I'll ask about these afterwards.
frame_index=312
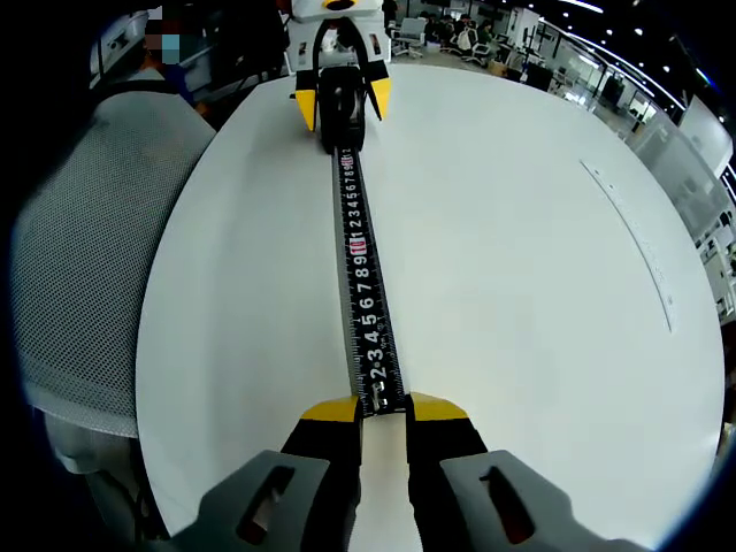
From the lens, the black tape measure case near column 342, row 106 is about 0.178 metres away.
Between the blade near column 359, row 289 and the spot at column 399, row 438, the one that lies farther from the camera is the blade near column 359, row 289.
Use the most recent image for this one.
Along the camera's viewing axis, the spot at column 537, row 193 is 0.207 metres out.
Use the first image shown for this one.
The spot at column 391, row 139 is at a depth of 0.238 metres.
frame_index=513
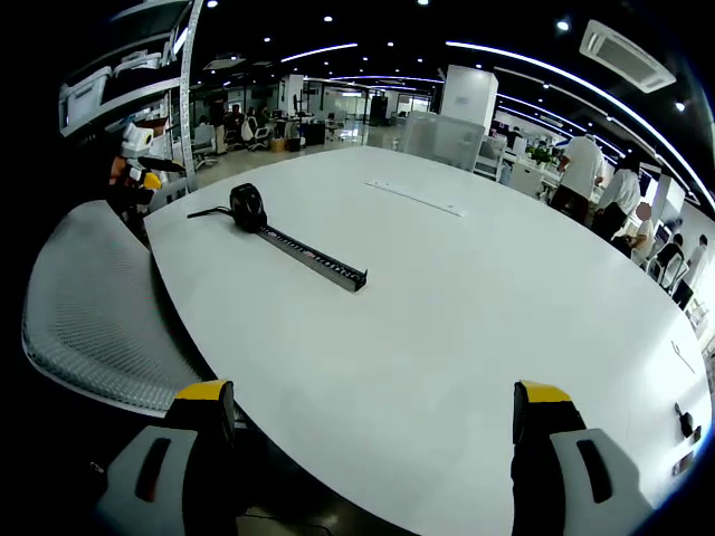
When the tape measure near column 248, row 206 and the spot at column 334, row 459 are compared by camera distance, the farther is the tape measure near column 248, row 206.
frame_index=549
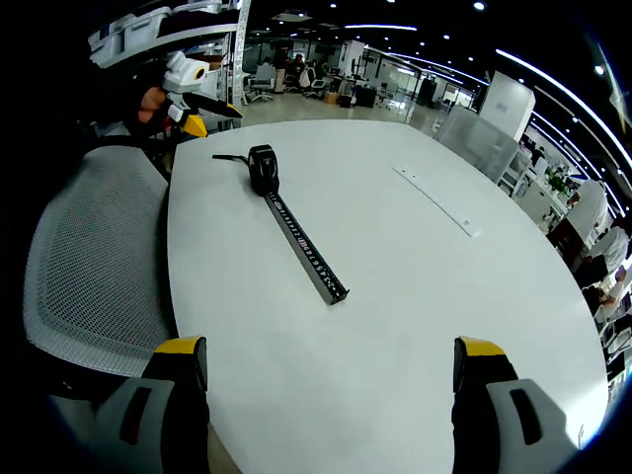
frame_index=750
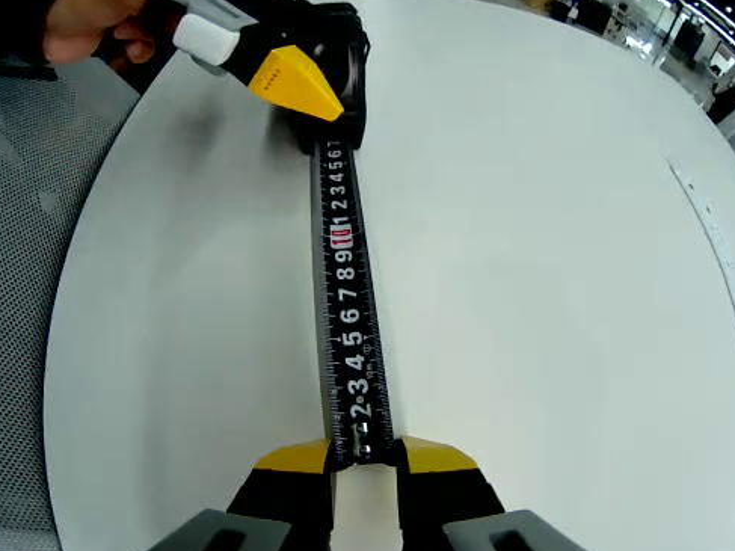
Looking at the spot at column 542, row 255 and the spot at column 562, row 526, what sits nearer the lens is the spot at column 562, row 526.
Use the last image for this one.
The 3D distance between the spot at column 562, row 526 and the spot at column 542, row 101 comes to 0.329 metres.
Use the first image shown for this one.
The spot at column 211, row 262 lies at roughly 0.168 metres from the camera.
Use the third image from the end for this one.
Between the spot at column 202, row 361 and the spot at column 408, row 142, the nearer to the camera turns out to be the spot at column 202, row 361.
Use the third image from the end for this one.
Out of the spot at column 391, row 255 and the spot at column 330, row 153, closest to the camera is the spot at column 391, row 255.
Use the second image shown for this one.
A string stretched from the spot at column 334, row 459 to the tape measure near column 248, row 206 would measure 0.413 metres.
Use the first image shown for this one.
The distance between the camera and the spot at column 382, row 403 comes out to 0.115 metres.
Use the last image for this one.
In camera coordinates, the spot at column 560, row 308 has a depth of 0.152 metres.
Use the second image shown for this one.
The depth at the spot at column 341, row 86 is 4.934 metres.
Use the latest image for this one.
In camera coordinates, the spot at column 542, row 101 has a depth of 0.240 metres.
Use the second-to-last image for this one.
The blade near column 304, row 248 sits 0.310 metres from the camera.
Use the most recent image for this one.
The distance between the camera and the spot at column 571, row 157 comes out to 0.206 metres.
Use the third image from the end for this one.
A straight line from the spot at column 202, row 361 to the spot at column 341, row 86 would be 7.051 metres long.
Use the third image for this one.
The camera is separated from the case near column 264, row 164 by 0.353 metres.
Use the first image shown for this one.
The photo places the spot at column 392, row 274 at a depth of 0.163 metres.
